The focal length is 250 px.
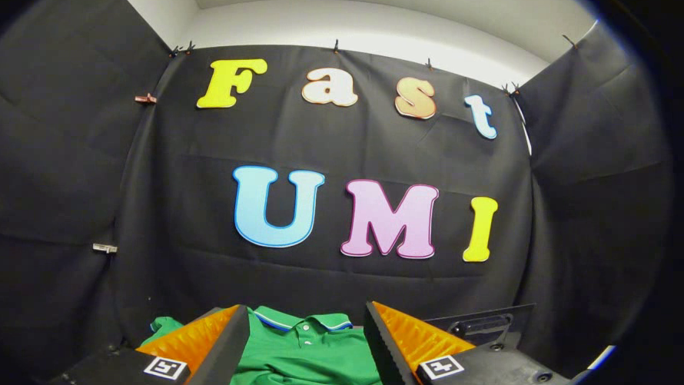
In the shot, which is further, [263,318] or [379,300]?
[379,300]

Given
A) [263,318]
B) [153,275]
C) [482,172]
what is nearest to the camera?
[263,318]

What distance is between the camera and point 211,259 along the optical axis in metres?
0.846

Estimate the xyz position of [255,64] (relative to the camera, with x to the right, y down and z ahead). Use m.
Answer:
(-0.427, -0.781, 1.105)

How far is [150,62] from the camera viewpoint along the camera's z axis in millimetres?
927

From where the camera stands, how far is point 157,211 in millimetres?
875

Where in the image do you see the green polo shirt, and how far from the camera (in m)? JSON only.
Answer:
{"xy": [304, 372], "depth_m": 0.237}

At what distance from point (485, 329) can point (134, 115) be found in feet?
5.445

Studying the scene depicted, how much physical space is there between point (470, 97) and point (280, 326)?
145.7 cm

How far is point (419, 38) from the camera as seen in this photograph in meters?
1.281

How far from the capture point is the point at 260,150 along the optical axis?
97.9 cm

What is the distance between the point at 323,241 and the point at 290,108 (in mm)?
668

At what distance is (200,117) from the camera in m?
0.995

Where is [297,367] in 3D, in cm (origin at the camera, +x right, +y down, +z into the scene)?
(-4.9, 25.6, 24.3)

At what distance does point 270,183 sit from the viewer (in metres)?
0.946

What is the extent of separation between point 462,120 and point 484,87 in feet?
1.401

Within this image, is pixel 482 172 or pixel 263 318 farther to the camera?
pixel 482 172

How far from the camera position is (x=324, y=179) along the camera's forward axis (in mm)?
973
